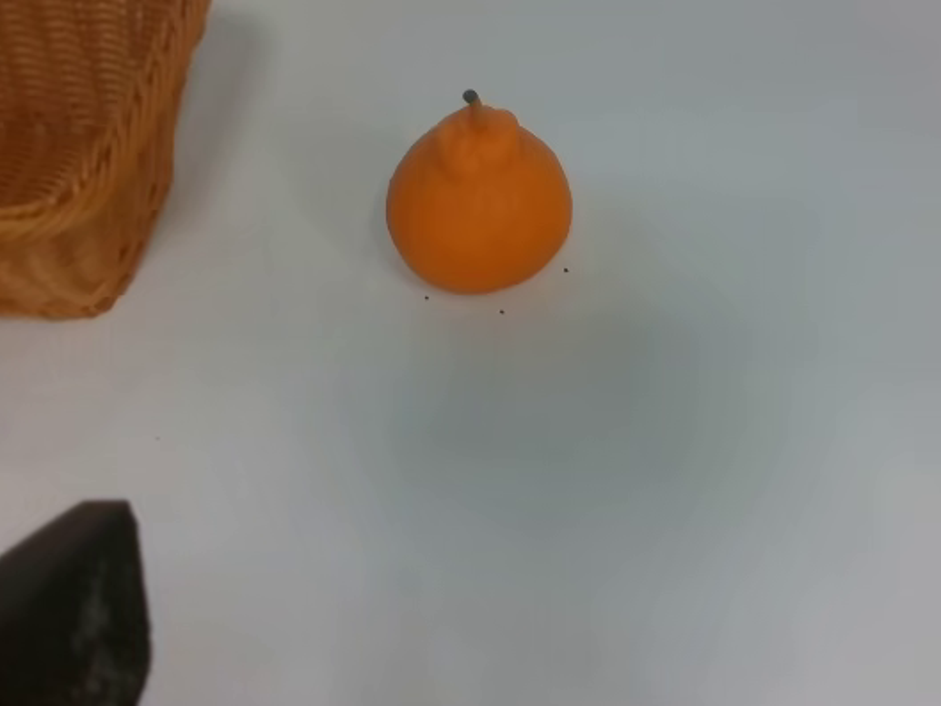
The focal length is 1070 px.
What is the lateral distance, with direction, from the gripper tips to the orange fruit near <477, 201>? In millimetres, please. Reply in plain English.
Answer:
Laterally, the orange fruit near <477, 201> lies away from the gripper tips by 18 mm to the left.
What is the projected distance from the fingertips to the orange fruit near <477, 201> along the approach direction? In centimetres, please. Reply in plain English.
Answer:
The along-axis distance from the fingertips to the orange fruit near <477, 201> works out to 33.1 cm.
